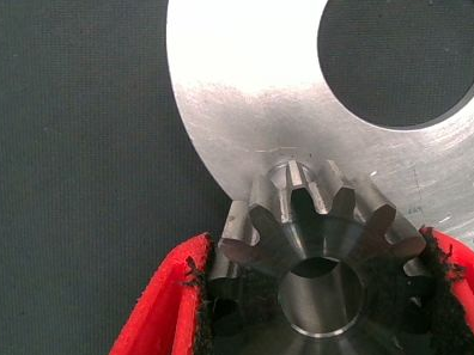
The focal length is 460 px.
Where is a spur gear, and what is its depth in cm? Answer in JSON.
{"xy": [317, 297], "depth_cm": 9.1}
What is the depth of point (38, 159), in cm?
14.7
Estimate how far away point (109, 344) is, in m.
0.154
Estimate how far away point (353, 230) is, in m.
0.083
